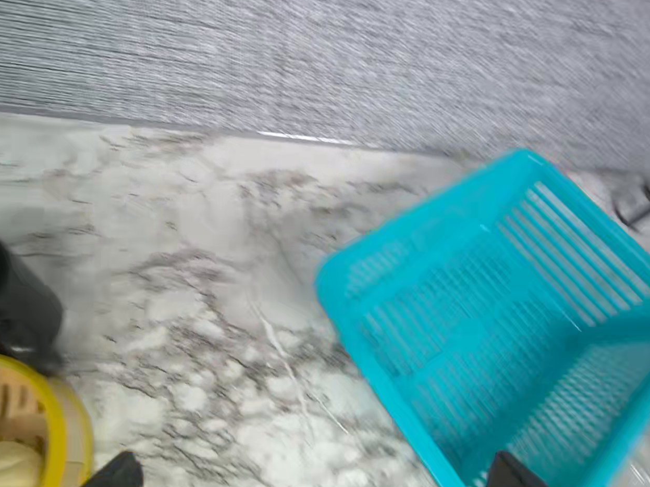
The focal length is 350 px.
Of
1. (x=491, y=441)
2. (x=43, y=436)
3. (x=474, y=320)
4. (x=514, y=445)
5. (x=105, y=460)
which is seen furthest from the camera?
(x=474, y=320)

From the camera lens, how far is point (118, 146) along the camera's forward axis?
44.8 cm

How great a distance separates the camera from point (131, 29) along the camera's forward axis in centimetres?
41.2

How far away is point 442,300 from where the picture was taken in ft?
1.45

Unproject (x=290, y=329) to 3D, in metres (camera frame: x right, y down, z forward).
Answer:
(-0.039, 0.089, 0.377)

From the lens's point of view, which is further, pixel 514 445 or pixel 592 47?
pixel 592 47

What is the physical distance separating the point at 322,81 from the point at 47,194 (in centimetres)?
37.0

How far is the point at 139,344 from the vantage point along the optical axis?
13.04 inches

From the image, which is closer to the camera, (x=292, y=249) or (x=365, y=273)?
(x=365, y=273)

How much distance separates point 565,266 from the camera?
454mm

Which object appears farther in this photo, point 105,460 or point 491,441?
point 491,441

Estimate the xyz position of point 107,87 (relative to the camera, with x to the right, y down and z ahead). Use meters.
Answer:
(-0.285, -0.190, 0.453)

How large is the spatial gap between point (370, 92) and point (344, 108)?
0.137ft

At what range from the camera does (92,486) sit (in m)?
0.07

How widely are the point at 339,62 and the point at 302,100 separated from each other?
69 mm

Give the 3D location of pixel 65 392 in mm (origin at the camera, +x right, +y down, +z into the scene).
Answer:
(-218, 118, 273)

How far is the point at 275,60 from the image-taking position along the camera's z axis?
46.6cm

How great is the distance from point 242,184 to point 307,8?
207mm

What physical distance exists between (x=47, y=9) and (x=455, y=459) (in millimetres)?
624

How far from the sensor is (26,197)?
0.38m

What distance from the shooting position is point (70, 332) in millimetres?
322

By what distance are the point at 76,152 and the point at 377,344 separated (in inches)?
16.92

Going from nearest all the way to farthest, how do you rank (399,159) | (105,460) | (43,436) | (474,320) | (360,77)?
(43,436), (105,460), (474,320), (360,77), (399,159)
